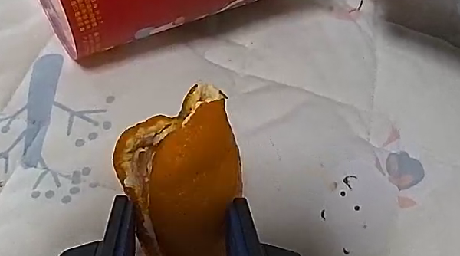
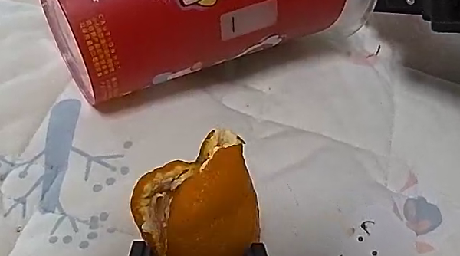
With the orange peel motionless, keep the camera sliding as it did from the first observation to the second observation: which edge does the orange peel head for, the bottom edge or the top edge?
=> The bottom edge
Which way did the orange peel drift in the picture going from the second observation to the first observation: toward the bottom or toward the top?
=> Toward the top
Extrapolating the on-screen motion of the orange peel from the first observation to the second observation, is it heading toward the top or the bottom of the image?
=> The bottom
